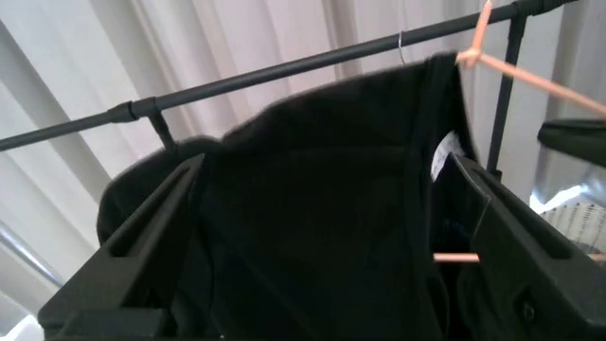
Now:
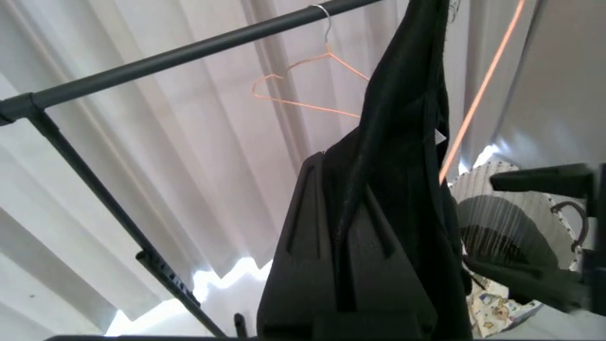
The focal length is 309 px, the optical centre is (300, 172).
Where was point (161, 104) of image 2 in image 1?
[242, 112]
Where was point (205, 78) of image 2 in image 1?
[285, 91]
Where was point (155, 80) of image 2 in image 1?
[241, 91]
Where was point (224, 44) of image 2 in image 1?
[315, 64]
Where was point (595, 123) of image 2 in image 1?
out of view
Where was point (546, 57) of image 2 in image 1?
out of view
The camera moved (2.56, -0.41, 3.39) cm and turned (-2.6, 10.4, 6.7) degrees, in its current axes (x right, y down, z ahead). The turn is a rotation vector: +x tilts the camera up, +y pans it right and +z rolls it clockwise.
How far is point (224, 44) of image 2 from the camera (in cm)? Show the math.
Match in image 1: (315, 64)
Lens distortion: small
With the camera's turn undone = (315, 64) rotated by (2.6, -10.4, -6.7) degrees = (245, 49)
Shift in x = 245 - 224 = 21 px
Pixels from centre = 245 - 300 = -55 px
Depth = (focal length * move right - pixels from centre * move ahead) / shift = (309 * 2.56 - (-55) * 3.39) / 21 = (791.04 - (-186.45)) / 21 = 977.49 / 21 = 46.5 cm
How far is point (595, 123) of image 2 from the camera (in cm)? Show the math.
Match in image 1: out of view, so can't triangulate
Depth by eye ≈ 125.6 cm
